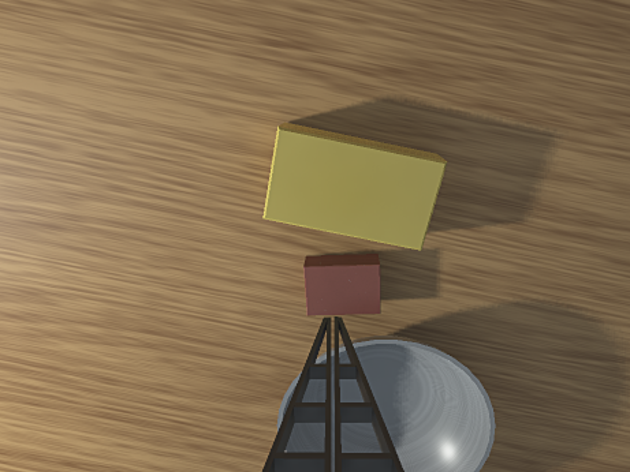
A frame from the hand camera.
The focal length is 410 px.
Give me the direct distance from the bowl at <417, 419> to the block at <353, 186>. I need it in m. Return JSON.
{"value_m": 0.20}
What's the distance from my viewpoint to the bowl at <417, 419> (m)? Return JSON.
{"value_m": 0.32}
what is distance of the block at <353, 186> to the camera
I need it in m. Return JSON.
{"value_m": 0.23}
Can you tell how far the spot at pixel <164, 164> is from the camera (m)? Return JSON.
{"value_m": 0.26}
